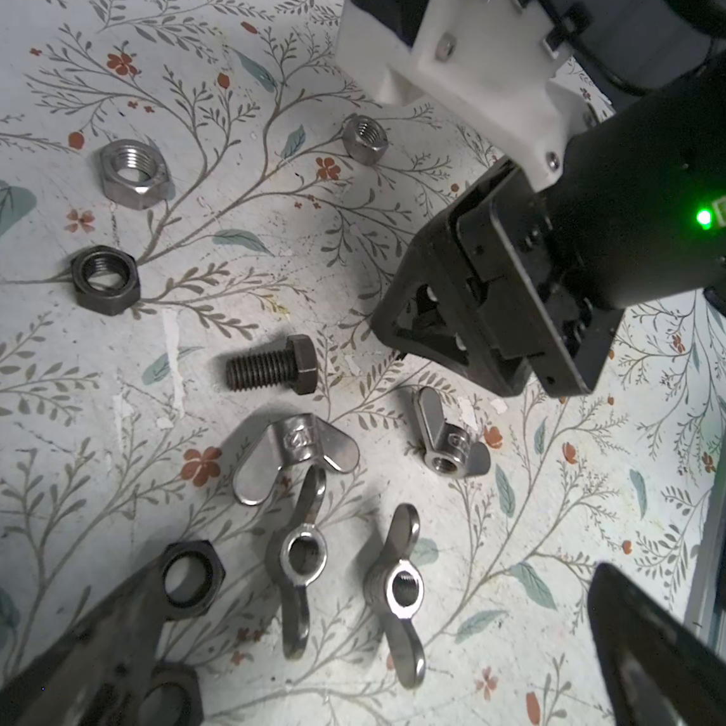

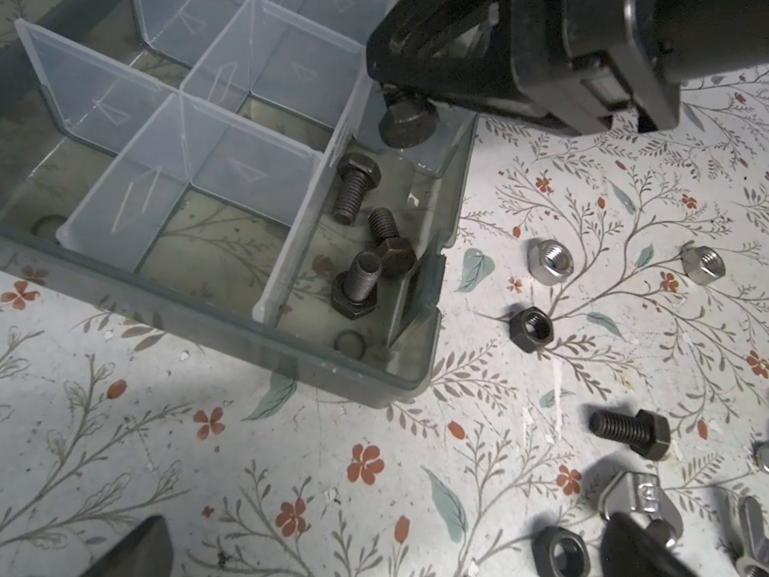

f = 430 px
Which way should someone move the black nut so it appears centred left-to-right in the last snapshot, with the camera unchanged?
left
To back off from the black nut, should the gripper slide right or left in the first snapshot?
right
